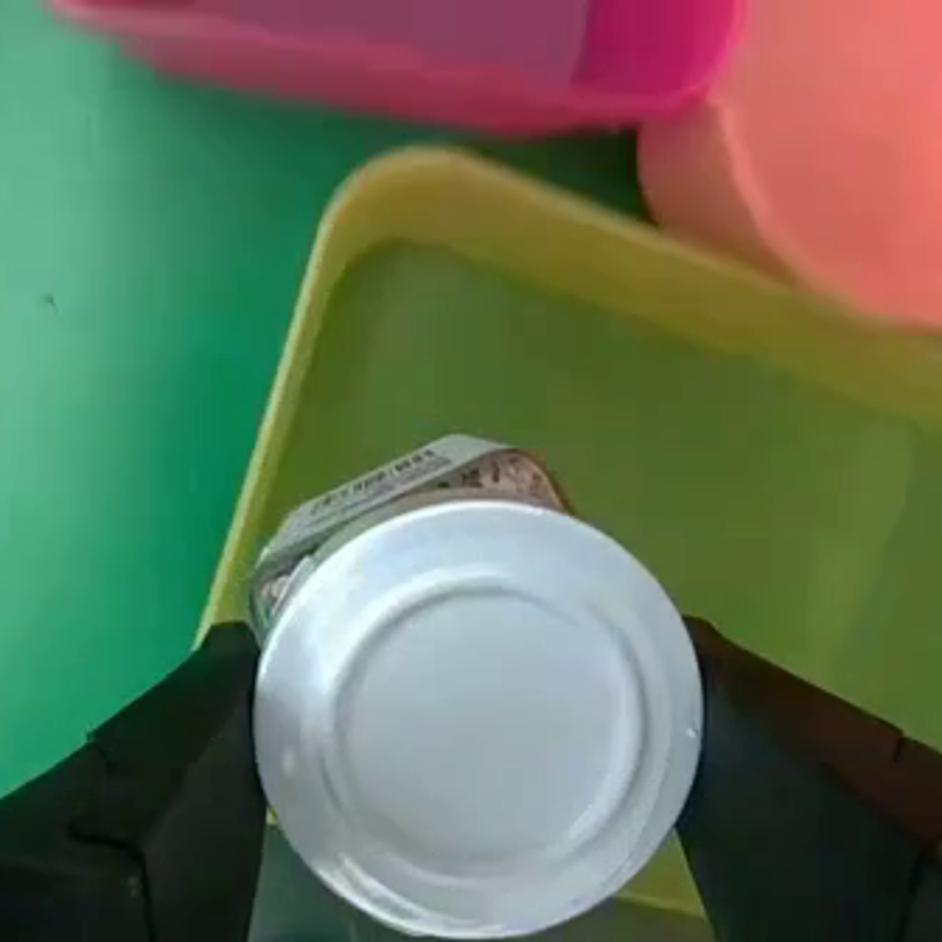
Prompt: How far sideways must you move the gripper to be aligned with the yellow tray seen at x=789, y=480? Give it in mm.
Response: 101 right

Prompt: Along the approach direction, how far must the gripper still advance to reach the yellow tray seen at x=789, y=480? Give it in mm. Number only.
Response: 137

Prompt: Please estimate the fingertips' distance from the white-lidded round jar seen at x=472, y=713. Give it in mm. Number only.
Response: 18

